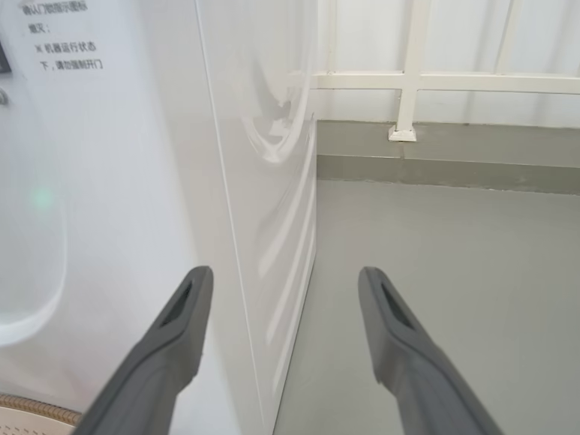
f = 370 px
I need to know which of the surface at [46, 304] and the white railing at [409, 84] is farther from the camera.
white railing at [409, 84]

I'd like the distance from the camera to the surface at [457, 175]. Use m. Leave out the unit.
1.018

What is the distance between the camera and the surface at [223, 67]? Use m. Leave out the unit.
0.218

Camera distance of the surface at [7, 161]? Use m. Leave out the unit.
0.216

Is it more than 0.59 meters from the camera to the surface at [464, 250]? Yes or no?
Yes.

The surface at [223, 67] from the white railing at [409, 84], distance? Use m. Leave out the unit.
0.940

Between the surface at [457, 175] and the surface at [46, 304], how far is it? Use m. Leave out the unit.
1.000

